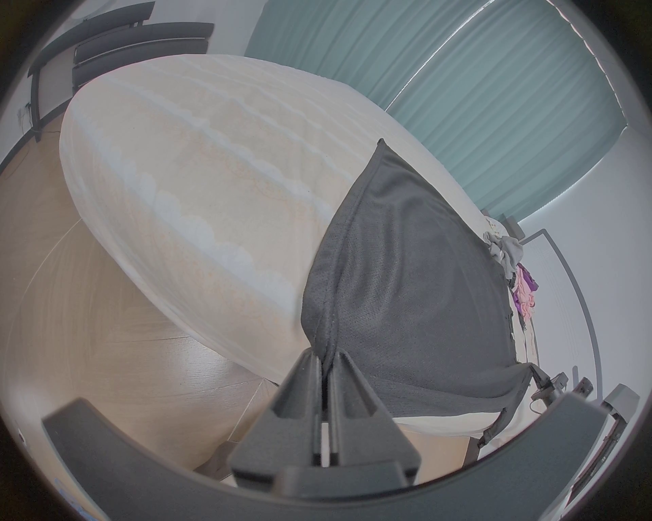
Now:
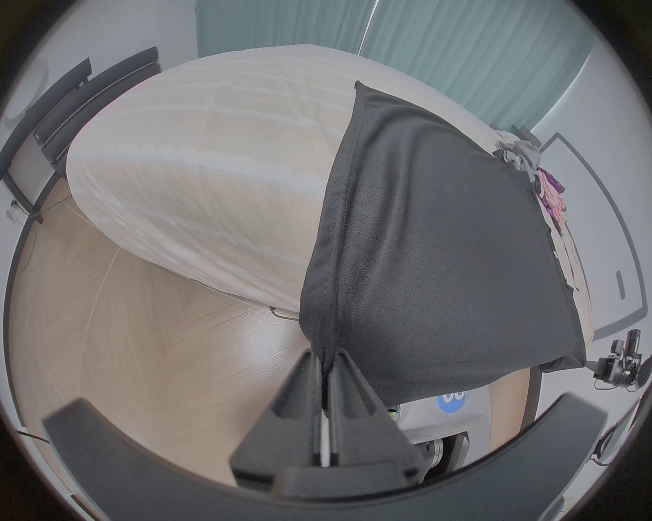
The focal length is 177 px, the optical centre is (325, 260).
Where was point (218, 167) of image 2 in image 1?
[169, 221]
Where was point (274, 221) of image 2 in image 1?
[218, 312]
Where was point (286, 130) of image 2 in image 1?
[270, 193]
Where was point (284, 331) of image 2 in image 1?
[217, 370]
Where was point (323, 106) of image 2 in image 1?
[328, 168]
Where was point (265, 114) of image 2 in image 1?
[257, 160]
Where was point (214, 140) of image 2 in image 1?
[180, 177]
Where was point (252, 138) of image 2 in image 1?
[224, 192]
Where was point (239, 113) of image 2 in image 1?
[228, 147]
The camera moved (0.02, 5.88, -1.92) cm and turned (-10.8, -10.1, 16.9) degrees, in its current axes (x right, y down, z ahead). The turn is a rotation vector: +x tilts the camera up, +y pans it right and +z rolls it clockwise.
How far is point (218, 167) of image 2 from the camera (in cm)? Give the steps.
Same point in image 1: (169, 221)
Lens distortion: too large to triangulate
Estimated depth ≈ 11.6 cm
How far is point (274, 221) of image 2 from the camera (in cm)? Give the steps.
Same point in image 1: (218, 312)
Lens distortion: too large to triangulate
Estimated depth ≈ 13.3 cm
